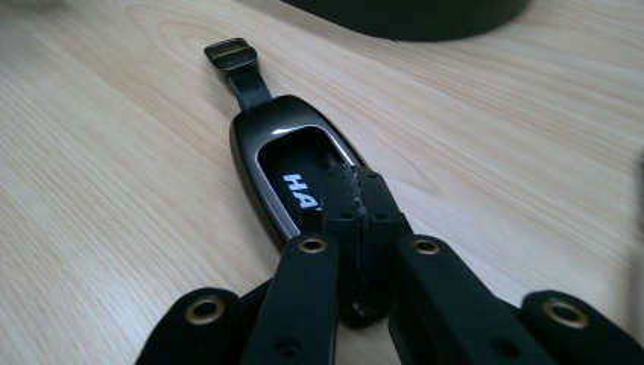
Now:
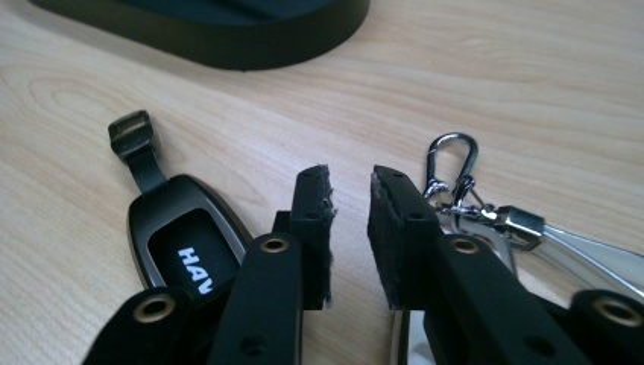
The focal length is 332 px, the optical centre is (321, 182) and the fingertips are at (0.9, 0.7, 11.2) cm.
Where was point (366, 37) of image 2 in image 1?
[539, 21]
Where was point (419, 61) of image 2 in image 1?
[610, 55]
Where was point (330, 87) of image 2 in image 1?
[500, 71]
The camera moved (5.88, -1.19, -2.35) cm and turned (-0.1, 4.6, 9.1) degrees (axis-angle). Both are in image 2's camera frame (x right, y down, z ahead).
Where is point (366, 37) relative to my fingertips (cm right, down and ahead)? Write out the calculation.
Match in image 1: (539, 21)
Lens distortion: small
With the camera's turn undone = (539, 21) rotated by (0.1, -4.6, -9.1) degrees = (477, -2)
Parallax in x = 477 − 366 = 111 px
Pixels from centre = 477 − 321 = 156 px
Depth = (focal length × move right − pixels from centre × move ahead) ÷ parallax = (332 × 5.88 − 156 × (-2.35)) ÷ 111 = (1952.16 − (-366.6)) ÷ 111 = 2318.76 ÷ 111 = 20.9 cm
Right of the camera = (x − centre x) × depth ÷ focal length = (366 − 321) × 20.9 ÷ 332 = 2.8 cm
Down from the camera = (y − centre y) × depth ÷ focal length = (37 − 182) × 20.9 ÷ 332 = -9.1 cm
From the fingertips = (right, down, depth) − fingertips = (2.8, -9.1, 20.9) − (0.9, 0.7, 11.2) = (1.9, -9.8, 9.7) cm
Between the fingers? no
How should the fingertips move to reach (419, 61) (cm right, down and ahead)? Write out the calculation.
Match in image 1: (610, 55)
Lens distortion: small
With the camera's turn undone = (610, 55) rotated by (0.1, -4.6, -9.1) degrees = (545, 23)
Parallax in x = 545 − 419 = 126 px
Pixels from centre = 545 − 321 = 224 px
Depth = (focal length × move right − pixels from centre × move ahead) ÷ parallax = (332 × 5.88 − 224 × (-2.35)) ÷ 126 = (1952.16 − (-526.4)) ÷ 126 = 2478.56 ÷ 126 = 19.7 cm
Right of the camera = (x − centre x) × depth ÷ focal length = (419 − 321) × 19.7 ÷ 332 = 5.8 cm
Down from the camera = (y − centre y) × depth ÷ focal length = (61 − 182) × 19.7 ÷ 332 = -7.2 cm
From the fingertips = (right, down, depth) − fingertips = (5.8, -7.2, 19.7) − (0.9, 0.7, 11.2) = (4.9, -7.9, 8.5) cm
Between the fingers? no
